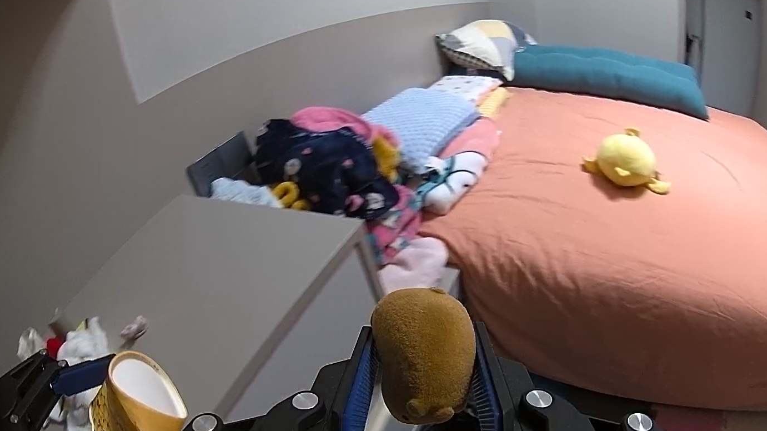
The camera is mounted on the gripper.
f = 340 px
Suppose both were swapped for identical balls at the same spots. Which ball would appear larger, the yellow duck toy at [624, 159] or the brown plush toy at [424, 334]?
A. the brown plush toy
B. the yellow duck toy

A

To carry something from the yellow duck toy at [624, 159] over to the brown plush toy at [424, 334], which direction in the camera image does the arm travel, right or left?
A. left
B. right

A

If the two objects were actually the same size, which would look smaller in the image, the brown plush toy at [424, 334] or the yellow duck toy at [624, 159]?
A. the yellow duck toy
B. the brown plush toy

A

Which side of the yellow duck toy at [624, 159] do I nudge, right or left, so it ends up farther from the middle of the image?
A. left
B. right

A

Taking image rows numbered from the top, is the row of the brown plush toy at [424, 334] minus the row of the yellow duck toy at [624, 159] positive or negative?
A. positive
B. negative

A

